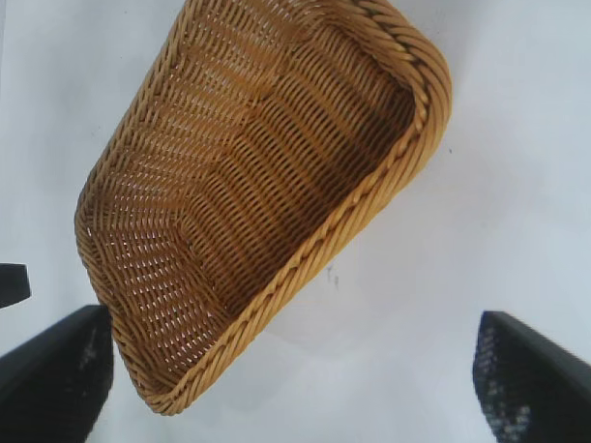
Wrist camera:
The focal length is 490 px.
**Question:** Which is more close to camera, the spot at (91, 138) or the spot at (305, 110)? Reply in plain English.
**Answer:** The spot at (305, 110), by the look of it.

**Question:** How far into the scene is the spot at (381, 404), counting from the camera? Roughly is fine. Reply in plain English.
**Answer:** Looks like 309 mm.

**Question:** How far back from the lens is the spot at (122, 284)? Roughly is fine. Reply in plain English.
**Answer:** Maybe 357 mm.

